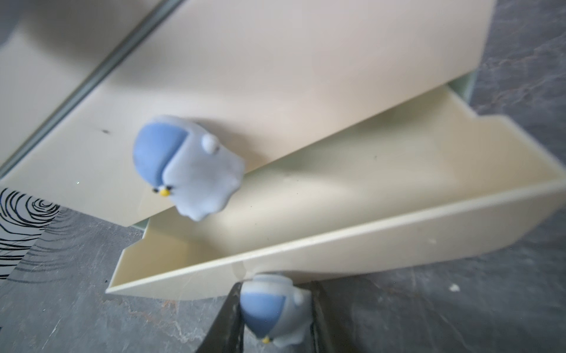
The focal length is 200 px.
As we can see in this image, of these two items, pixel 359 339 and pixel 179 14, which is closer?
pixel 179 14

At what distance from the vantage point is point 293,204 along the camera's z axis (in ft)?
0.418

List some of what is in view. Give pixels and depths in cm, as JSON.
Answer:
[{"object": "bottom knob", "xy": [269, 308], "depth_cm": 7.1}]

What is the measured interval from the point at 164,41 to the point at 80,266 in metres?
0.333

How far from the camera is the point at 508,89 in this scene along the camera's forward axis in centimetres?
10.3

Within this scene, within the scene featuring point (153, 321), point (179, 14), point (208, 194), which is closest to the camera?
point (179, 14)

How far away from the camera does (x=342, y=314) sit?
3.65 inches

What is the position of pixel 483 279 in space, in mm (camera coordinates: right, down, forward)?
(79, 37, 76)

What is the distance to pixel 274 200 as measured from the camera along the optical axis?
13.6 cm

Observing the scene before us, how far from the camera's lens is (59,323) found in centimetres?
21.4

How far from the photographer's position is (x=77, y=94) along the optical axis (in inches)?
2.48

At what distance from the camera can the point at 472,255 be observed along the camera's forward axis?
7.9 centimetres

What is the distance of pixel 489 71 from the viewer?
11.2 centimetres

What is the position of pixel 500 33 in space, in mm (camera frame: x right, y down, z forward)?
(136, -81, 120)

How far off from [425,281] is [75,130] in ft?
0.488

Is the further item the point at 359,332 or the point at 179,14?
the point at 359,332

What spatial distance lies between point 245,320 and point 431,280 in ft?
0.257
